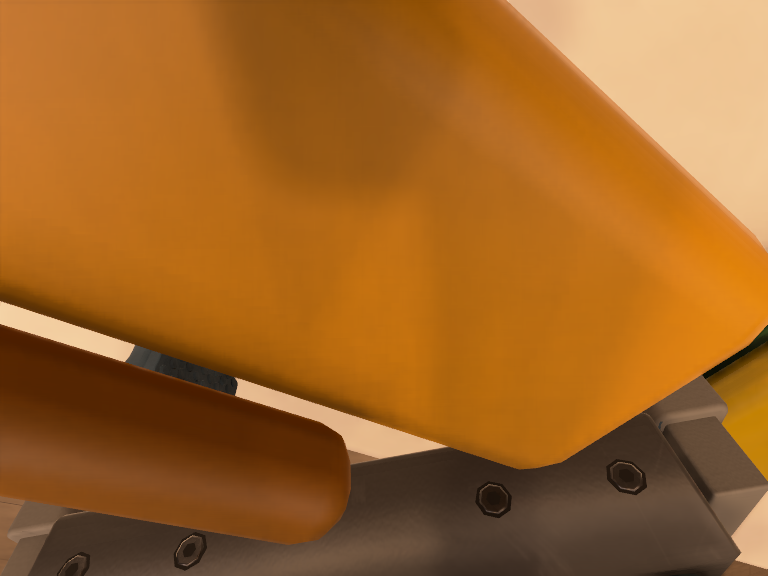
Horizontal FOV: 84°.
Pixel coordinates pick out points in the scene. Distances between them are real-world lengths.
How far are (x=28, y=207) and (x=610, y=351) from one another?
1.42 inches

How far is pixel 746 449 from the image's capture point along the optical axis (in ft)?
0.579

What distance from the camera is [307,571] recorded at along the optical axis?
0.055 metres

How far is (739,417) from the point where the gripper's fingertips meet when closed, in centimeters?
15.1

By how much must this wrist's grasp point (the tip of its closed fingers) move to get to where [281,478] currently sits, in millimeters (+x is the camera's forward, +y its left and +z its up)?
(-105, 0, -3)

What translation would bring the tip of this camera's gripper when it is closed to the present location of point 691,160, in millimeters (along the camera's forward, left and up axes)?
(3, -104, 49)

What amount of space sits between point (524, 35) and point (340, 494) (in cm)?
2.9

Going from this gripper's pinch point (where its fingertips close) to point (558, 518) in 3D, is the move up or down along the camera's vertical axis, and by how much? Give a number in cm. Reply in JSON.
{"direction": "down", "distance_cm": 2.1}

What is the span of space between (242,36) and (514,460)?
40mm

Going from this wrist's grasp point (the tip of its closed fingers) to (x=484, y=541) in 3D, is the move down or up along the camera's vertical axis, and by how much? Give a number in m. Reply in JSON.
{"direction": "down", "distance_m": 0.024}

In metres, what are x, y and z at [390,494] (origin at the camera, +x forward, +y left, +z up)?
(0.061, -0.001, -0.030)

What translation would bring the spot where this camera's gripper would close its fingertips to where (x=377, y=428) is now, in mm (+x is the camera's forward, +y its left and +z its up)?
(81, -4, -62)

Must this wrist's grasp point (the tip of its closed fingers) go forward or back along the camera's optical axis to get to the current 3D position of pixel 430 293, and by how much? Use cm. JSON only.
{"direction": "back", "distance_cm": 10.5}

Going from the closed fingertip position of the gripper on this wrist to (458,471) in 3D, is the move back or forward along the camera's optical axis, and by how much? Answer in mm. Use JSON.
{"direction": "back", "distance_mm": 70}

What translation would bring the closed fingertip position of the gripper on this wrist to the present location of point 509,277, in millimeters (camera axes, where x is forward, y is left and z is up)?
(-105, -14, 9)

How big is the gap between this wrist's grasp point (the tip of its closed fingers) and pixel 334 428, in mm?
101

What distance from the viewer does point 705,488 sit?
6.1 centimetres

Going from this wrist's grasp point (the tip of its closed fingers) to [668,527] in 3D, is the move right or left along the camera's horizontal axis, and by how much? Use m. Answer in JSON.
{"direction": "right", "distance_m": 0.041}

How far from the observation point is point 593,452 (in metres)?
0.060

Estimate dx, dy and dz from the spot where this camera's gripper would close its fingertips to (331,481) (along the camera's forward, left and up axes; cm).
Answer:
(-10.3, -0.3, -0.4)
